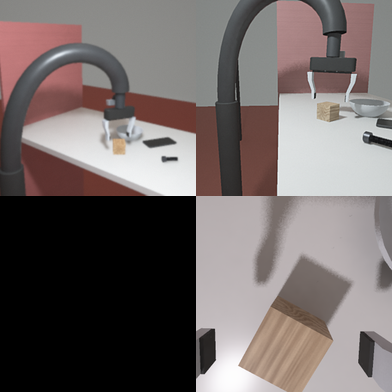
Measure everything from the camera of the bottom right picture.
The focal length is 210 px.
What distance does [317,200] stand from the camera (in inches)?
7.07

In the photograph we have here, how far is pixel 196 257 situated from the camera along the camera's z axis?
189mm

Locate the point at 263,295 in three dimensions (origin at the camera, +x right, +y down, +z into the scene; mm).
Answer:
(-28, 2, 193)

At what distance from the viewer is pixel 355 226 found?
182 mm

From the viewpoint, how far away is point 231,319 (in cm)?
19.7

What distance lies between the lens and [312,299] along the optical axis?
0.630 ft

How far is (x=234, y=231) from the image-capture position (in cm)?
18.5

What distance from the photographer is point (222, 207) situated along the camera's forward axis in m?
0.182

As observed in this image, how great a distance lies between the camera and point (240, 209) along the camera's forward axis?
0.182 m

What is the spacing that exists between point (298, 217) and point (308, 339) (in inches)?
4.18

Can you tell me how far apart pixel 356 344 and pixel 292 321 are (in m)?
0.086

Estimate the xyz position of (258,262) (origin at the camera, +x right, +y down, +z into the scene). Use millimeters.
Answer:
(-33, -29, 188)

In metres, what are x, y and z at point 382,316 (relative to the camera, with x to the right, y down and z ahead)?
(0.082, 0.021, 0.193)

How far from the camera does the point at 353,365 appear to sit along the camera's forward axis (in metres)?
0.201
